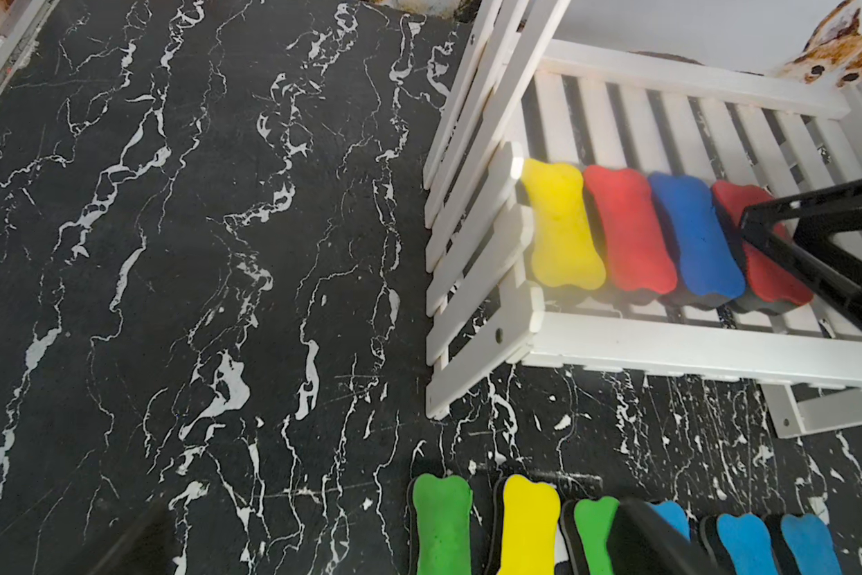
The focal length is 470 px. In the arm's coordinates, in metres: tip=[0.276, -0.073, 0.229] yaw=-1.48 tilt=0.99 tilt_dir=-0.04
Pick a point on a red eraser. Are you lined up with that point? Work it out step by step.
Red eraser: pixel (641, 271)
Spot straight below the gripper: (327, 537)
Offset right in the picture ≈ 0.134 m
Offset up in the picture ≈ 0.103 m
Picture right, in the arm's axes = (cos(yaw), sin(yaw)) = (cos(-1.48), sin(-1.48)) = (0.091, -0.996)
Picture up, in the arm's axes = (-sin(yaw), cos(yaw)) = (0.996, 0.091)
Move = offset right · picture right + offset up · picture up = 0.134 · (0.091, -0.996) + 0.103 · (0.996, 0.091) = (0.115, -0.124) m
Goal = tip + move = (0.276, -0.073) + (0.115, -0.124) = (0.391, -0.197) m
Distance to move = √(0.115² + (-0.124)²) = 0.169 m
Lined up (within 0.02 m)? 0.169 ≥ 0.02, so no
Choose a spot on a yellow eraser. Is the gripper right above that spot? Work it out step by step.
Yellow eraser: pixel (568, 262)
Spot straight below the gripper: (327, 537)
Offset right in the picture ≈ 0.097 m
Offset up in the picture ≈ 0.105 m
Picture right, in the arm's axes = (cos(yaw), sin(yaw)) = (cos(-1.48), sin(-1.48)) = (0.091, -0.996)
Picture up, in the arm's axes = (-sin(yaw), cos(yaw)) = (0.996, 0.091)
Move = offset right · picture right + offset up · picture up = 0.097 · (0.091, -0.996) + 0.105 · (0.996, 0.091) = (0.113, -0.087) m
Goal = tip + move = (0.276, -0.073) + (0.113, -0.087) = (0.389, -0.160) m
Distance to move = √(0.113² + (-0.087)²) = 0.143 m
Lined up (within 0.02 m)? 0.143 ≥ 0.02, so no
